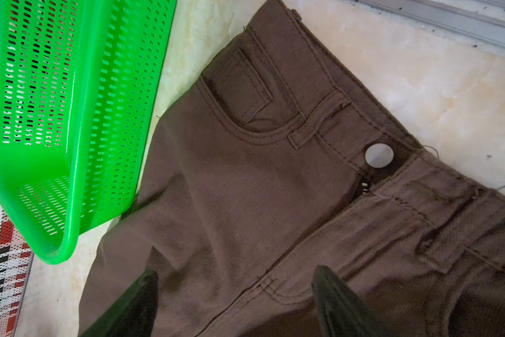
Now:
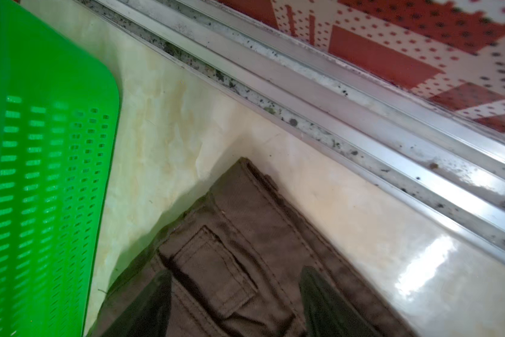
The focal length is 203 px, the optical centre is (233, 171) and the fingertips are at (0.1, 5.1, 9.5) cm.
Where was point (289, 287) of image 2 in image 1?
[296, 89]
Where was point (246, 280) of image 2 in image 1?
[265, 90]
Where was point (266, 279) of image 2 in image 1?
[280, 88]
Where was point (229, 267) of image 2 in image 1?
[253, 80]
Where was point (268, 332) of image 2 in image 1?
[275, 123]
